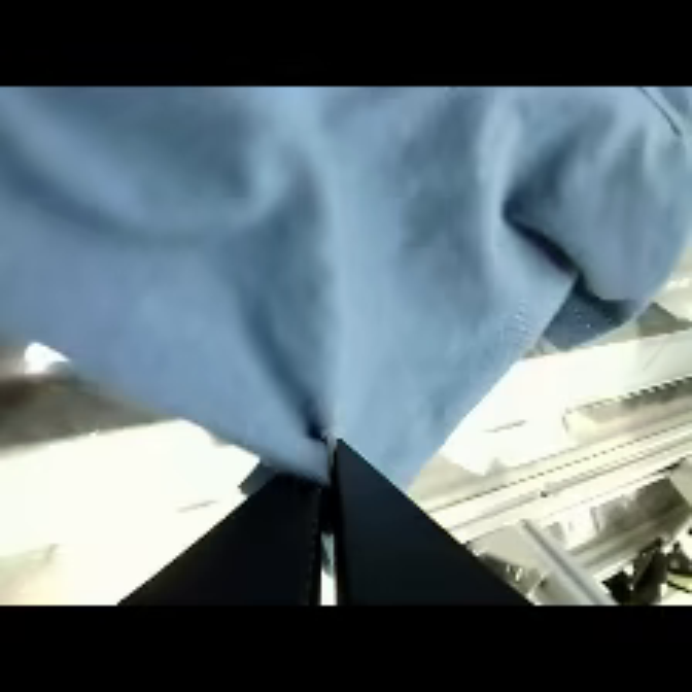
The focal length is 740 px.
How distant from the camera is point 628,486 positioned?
42.7cm

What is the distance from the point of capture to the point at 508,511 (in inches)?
13.97

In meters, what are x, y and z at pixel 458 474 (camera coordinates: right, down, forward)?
(0.059, 0.050, 0.322)

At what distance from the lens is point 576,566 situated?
1.081 ft

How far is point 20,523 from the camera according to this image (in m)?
0.199

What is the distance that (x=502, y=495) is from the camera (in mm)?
350

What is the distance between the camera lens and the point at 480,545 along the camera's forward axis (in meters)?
0.340

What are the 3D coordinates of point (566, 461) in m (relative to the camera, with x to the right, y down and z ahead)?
(0.123, 0.052, 0.374)

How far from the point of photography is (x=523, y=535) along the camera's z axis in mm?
342

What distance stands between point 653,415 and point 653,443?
32 millimetres

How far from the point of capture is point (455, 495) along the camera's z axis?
33.2 centimetres

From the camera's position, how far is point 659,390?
378 mm

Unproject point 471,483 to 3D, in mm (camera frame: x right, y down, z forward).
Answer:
(67, 56, 333)
